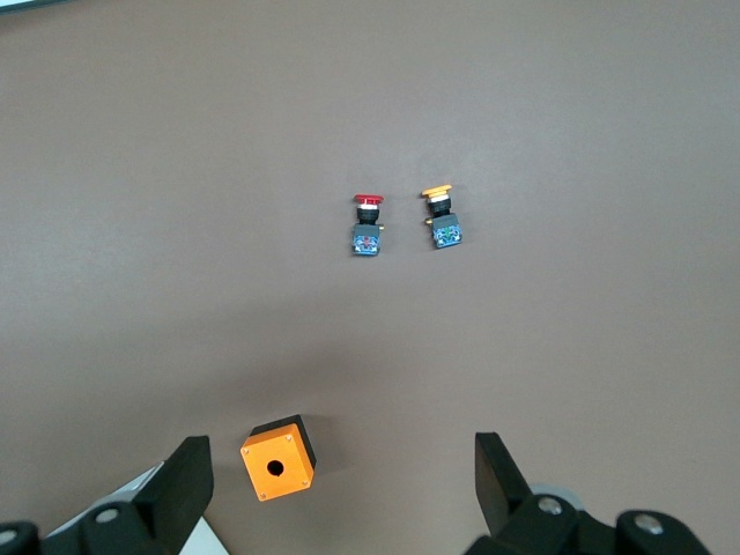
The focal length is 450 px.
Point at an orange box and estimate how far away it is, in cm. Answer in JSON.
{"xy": [279, 456], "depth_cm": 57.3}
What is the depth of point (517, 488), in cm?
11.4
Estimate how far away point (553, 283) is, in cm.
60.5
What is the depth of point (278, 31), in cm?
57.2
